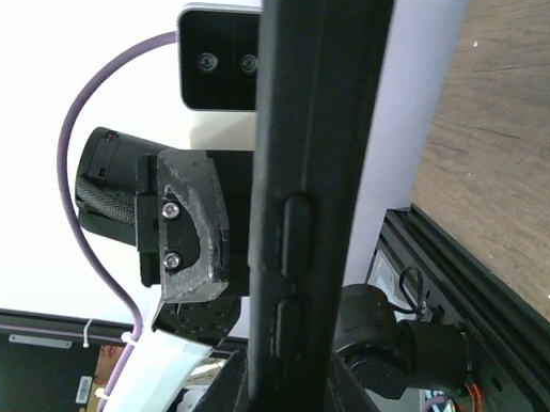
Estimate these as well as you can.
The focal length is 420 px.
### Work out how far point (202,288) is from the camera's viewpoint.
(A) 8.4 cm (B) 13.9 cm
B

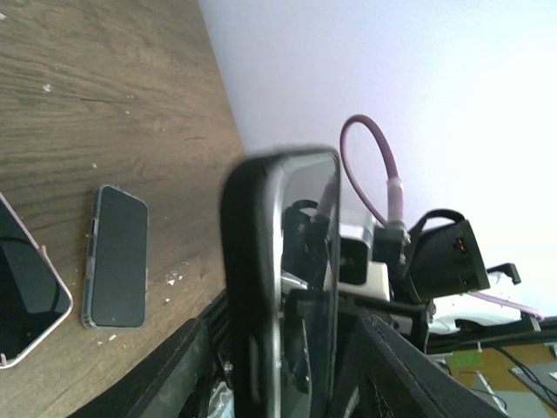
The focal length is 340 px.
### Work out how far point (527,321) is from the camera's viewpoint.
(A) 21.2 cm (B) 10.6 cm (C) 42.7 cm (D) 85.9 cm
C

